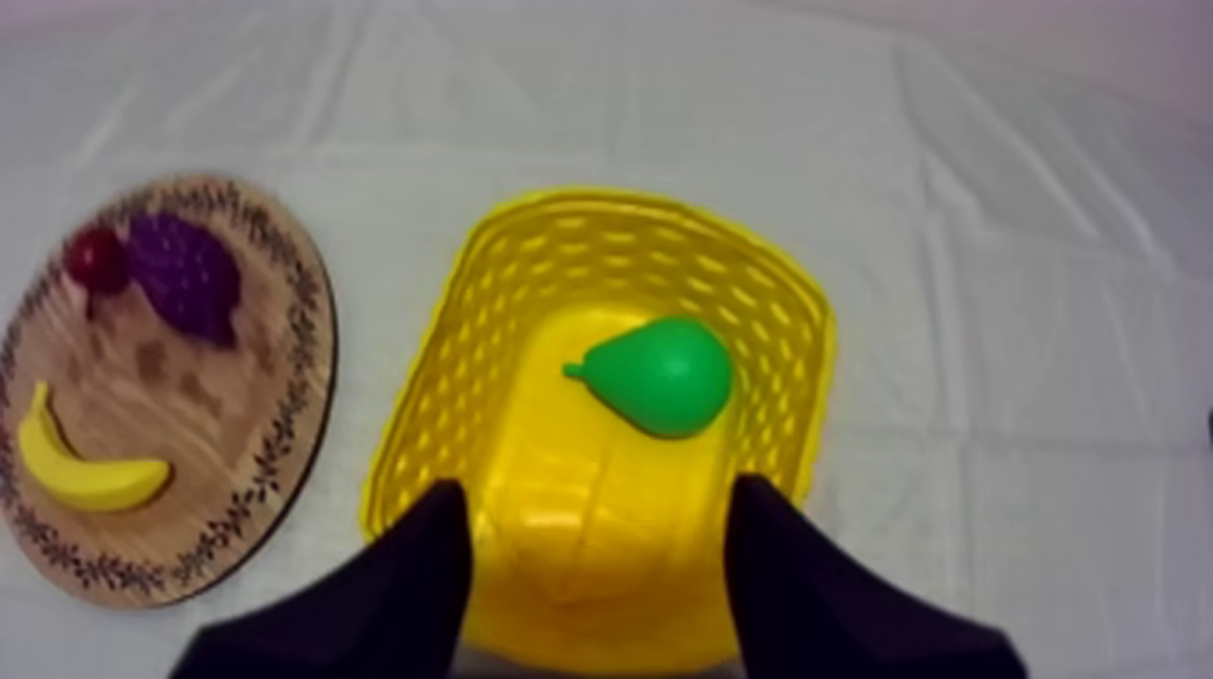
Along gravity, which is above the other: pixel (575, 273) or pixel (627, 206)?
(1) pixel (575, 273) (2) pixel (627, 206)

2

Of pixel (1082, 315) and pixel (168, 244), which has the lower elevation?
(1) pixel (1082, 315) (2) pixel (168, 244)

1

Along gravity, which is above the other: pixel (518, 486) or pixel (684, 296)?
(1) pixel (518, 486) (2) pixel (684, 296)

2

